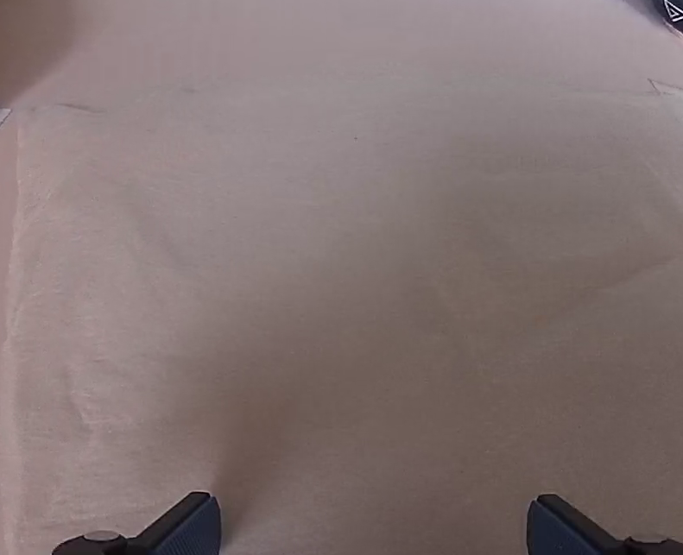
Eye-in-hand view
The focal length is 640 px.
Q1. Out of the spot at x=76, y=235 and the spot at x=457, y=461, which is closer in?
A1. spot at x=457, y=461

Q2. Out of the spot at x=493, y=529 and the spot at x=121, y=259, which is closer in?
A2. spot at x=493, y=529

Q3. Out of the spot at x=20, y=425 and the spot at x=72, y=223, which is closer in?
A3. spot at x=20, y=425

Q4. Say the depth of the spot at x=355, y=202. Use centimeters. No need to be exact. Number only.
A4. 25

